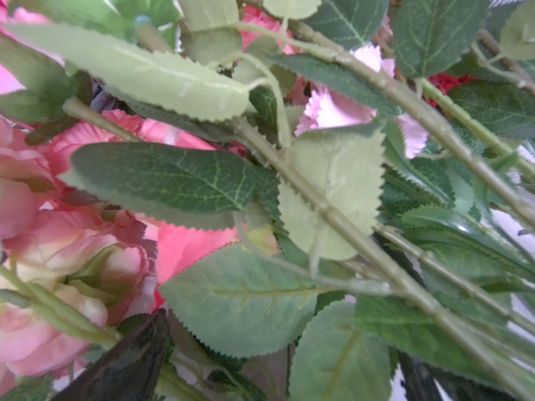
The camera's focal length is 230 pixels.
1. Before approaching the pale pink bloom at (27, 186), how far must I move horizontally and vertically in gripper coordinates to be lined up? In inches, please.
left 4.2 / up 1.8
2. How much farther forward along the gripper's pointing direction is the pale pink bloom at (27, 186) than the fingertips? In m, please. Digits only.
0.025
